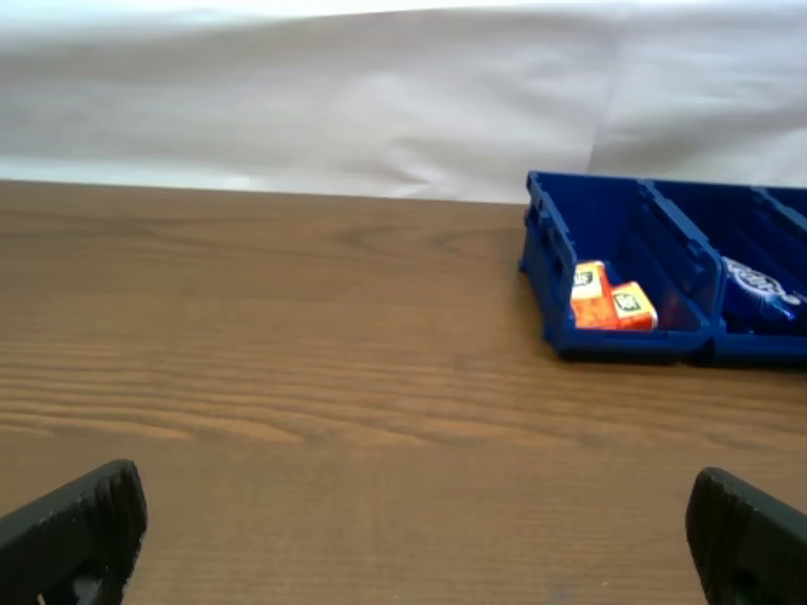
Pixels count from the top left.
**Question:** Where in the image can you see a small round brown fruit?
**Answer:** I'd need a view that shows the small round brown fruit, and this one doesn't.

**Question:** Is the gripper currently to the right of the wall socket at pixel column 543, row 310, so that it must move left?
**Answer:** I don't see any wall socket in this image.

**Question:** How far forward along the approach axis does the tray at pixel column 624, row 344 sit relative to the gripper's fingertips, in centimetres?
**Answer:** 26.0 centimetres

